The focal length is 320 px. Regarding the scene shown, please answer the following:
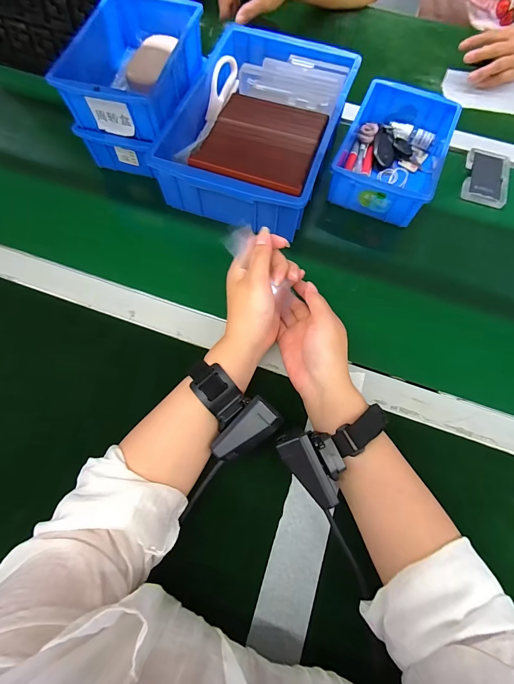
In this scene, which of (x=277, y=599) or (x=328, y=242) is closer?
(x=277, y=599)

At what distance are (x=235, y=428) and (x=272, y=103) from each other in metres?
0.423

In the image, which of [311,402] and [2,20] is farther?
[2,20]

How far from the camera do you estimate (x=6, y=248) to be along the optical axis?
419 mm

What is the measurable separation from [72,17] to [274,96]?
0.354 metres

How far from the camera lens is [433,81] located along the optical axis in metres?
0.573

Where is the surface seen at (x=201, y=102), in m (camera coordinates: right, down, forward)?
(-0.080, -0.344, 0.455)

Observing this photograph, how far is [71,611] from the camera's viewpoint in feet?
0.650

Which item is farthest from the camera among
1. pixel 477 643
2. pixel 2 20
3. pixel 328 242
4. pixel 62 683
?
pixel 2 20

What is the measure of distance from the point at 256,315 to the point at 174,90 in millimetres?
345

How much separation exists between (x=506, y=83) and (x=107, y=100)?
26.84 inches

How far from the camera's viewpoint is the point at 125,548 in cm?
25.4

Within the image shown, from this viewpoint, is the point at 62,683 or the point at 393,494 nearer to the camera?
the point at 62,683

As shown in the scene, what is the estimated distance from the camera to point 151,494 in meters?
0.265

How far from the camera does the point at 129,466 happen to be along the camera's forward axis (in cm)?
27.8

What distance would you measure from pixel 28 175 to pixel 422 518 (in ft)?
2.060

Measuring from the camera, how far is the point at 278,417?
0.298m

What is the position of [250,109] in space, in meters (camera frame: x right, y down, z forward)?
(-0.009, -0.311, 0.423)

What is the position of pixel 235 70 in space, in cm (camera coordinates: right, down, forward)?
(-3.3, -41.2, 48.1)

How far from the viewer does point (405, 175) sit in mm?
487

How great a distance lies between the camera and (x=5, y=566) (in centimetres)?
23.1

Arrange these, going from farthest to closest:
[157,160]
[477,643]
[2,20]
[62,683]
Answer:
[2,20], [157,160], [477,643], [62,683]

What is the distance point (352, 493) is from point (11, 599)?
0.256m
